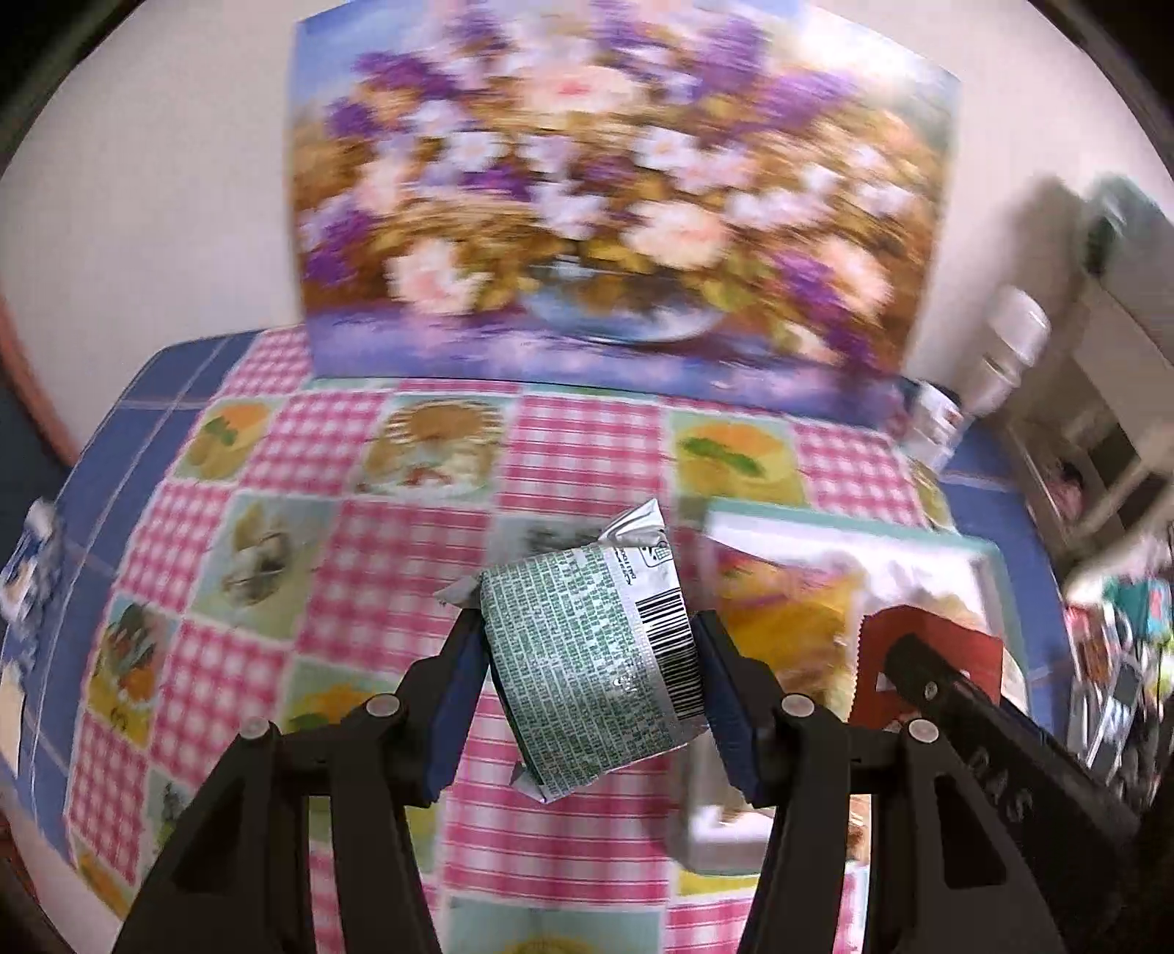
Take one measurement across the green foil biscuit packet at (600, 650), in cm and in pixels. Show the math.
Real span ≈ 4.8 cm
Opposite edges: (498, 691), (688, 615)
Span in pixels = √((688 - 498)² + (691 - 615)²) = 205 px
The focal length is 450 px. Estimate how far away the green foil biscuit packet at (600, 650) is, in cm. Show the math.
Depth = focal length × real span / span in pixels = 450 × 4.8 / 205 = 10.5 cm
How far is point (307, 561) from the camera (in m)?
0.277
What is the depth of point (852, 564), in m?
0.291
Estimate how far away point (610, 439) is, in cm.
35.3
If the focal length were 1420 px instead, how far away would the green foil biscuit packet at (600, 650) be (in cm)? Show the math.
Depth = focal length × real span / span in pixels = 1420 × 4.8 / 205 = 33.2 cm
